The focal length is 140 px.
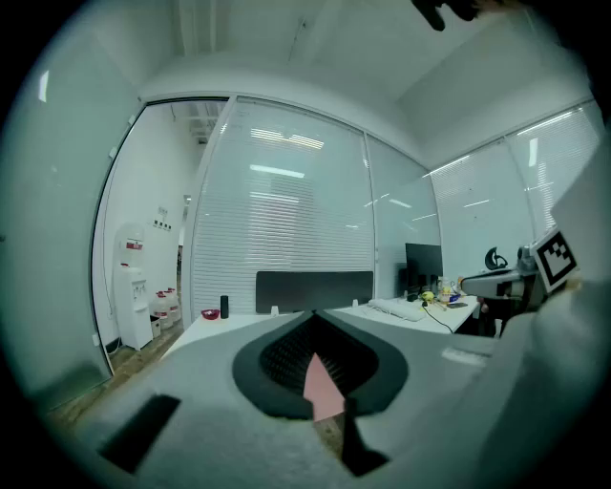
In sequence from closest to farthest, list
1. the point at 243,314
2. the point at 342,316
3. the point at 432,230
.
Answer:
the point at 342,316
the point at 243,314
the point at 432,230

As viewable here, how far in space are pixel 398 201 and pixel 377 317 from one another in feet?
3.55

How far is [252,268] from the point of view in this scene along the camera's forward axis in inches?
30.20

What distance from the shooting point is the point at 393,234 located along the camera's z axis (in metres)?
1.16

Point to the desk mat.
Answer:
(323,387)

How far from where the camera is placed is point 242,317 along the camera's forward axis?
26.55 inches

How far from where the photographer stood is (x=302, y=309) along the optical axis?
0.80m

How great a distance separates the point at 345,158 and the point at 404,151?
3.285 ft

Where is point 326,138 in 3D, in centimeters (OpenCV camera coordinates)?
(13.6, -84.5, 103.1)

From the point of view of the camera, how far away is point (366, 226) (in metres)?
1.06

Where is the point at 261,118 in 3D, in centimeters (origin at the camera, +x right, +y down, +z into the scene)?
(-36.4, -93.2, 86.5)

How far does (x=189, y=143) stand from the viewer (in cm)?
185.6

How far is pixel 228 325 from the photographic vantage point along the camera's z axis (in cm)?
57.0

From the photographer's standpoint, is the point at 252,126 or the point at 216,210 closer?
the point at 216,210

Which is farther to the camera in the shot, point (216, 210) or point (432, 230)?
point (432, 230)

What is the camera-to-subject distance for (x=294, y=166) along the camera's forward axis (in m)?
0.91

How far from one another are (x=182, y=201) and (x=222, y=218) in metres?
2.43

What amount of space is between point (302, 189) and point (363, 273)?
2.322 feet
